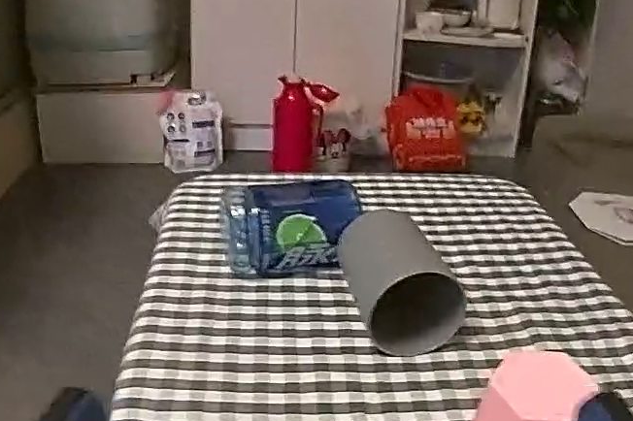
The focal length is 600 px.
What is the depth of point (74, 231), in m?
1.55
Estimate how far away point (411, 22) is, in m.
2.05
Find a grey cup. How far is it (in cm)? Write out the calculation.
Position in the image: (412, 315)
Opposite edges: (366, 213), (435, 350)
Size in pixels = sqrt((435 - 366)^2 + (350 - 213)^2) = 153 px
Actual size: about 11.4 cm
Distance from the camera = focal length * actual size / size in pixels = 600 * 11.4 / 153 = 44.7 cm
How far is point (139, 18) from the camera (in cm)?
176.2
